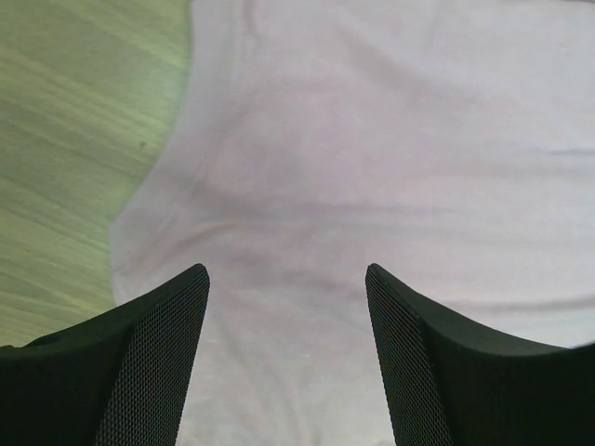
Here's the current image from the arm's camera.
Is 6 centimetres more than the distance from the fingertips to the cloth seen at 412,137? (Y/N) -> N.
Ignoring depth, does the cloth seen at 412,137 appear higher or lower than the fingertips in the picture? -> Higher.
